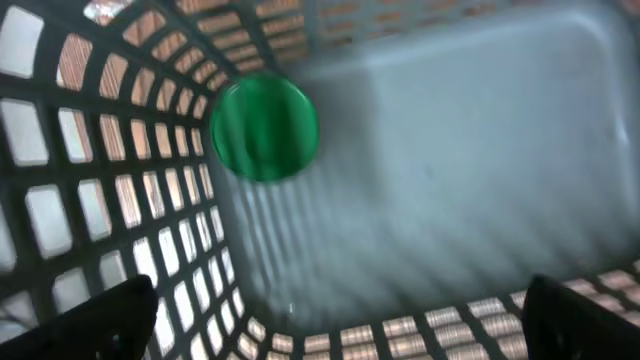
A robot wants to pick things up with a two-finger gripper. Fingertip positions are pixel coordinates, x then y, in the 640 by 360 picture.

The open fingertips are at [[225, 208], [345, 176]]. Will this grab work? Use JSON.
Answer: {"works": false, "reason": "slips"}

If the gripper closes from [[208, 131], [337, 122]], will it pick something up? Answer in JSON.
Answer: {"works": true}

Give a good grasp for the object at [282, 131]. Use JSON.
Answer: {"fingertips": [[255, 191], [291, 71]]}

